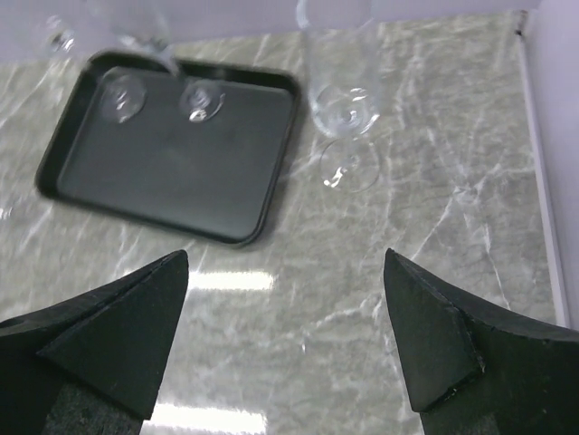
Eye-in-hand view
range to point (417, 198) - 16.3 in
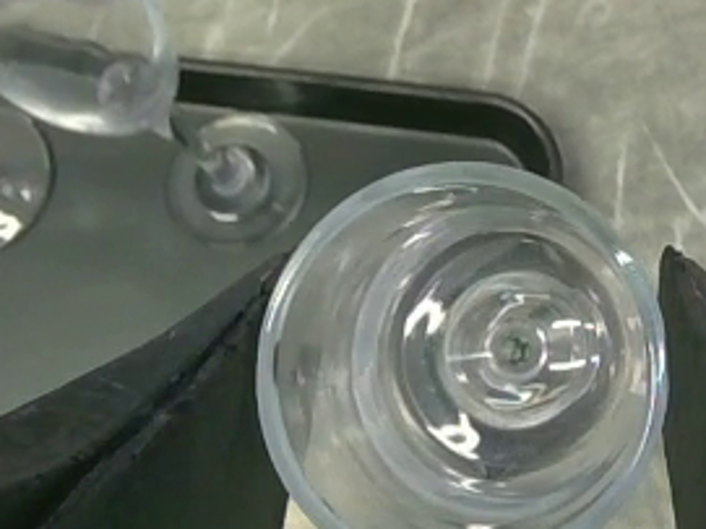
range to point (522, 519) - 5.5 in
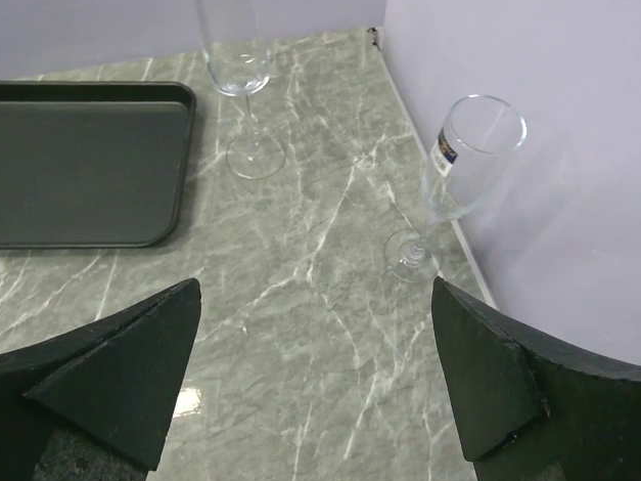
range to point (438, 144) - 10.9 in
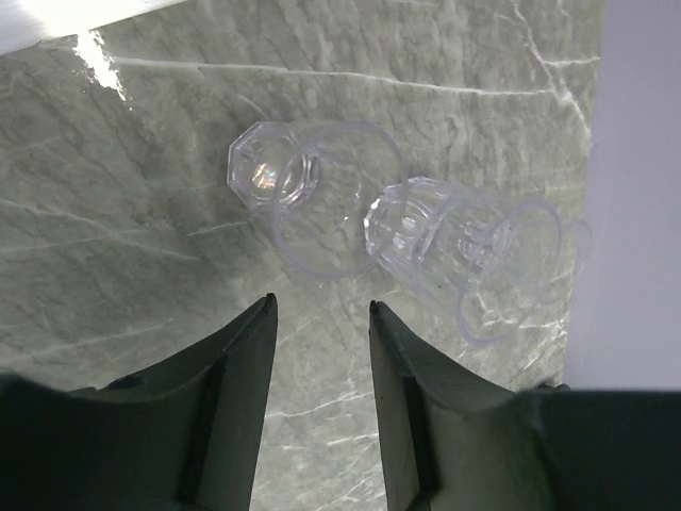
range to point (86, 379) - 8.1 in
